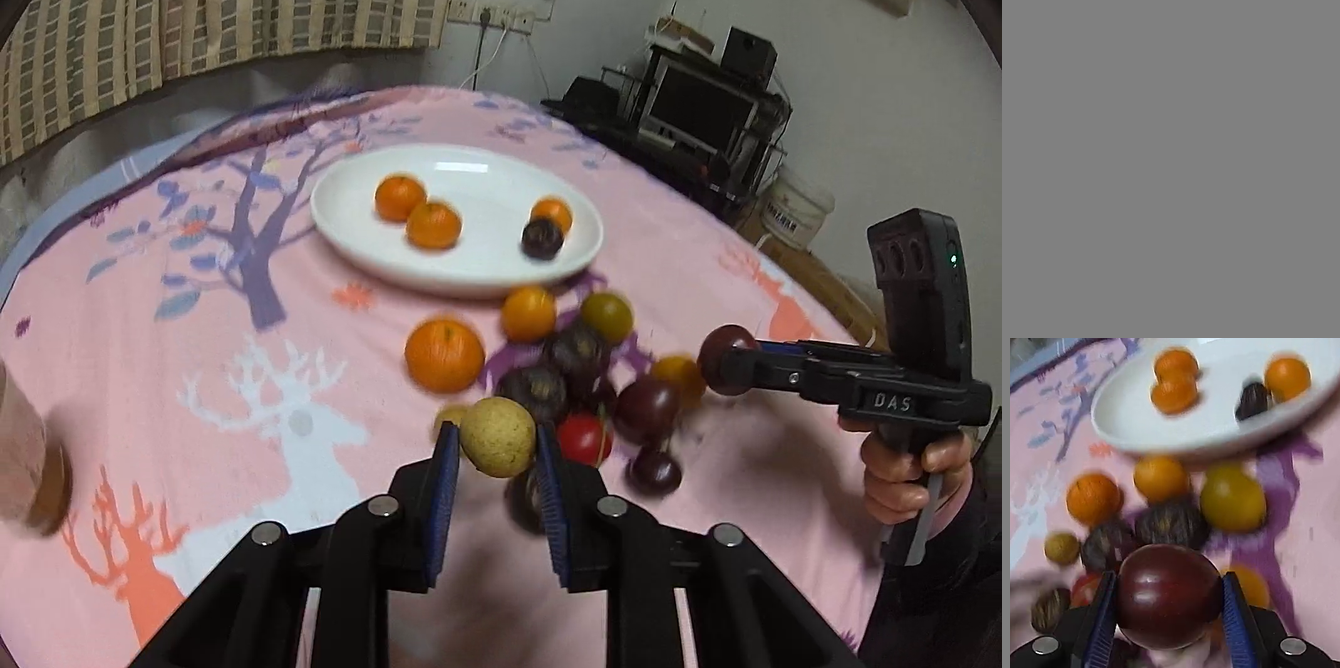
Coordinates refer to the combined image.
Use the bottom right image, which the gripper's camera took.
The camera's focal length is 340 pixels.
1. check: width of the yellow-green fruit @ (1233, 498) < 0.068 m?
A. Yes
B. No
A
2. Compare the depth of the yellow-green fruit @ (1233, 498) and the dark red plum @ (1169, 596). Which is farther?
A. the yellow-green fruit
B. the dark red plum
A
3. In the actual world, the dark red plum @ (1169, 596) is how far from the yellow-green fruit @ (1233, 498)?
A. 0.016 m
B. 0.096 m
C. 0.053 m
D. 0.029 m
B
